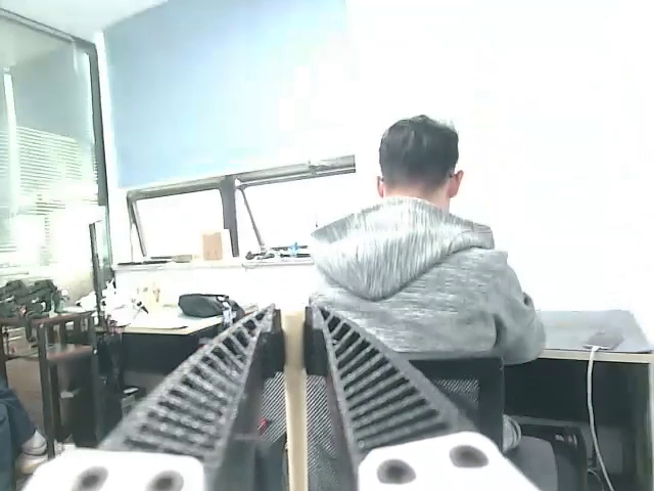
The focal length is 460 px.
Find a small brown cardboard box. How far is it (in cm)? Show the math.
Pixel: (214, 246)
Edge pixels: (202, 247), (230, 243)
Apparent span = sqrt((230 - 202)^2 + (247 - 243)^2) = 28 px
Real span ≈ 16.7 cm
Distance = focal length * real span / apparent span = 460 * 16.7 / 28 = 274.4 cm
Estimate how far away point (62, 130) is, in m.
2.85
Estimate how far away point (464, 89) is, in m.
1.98
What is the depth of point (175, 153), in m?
2.73
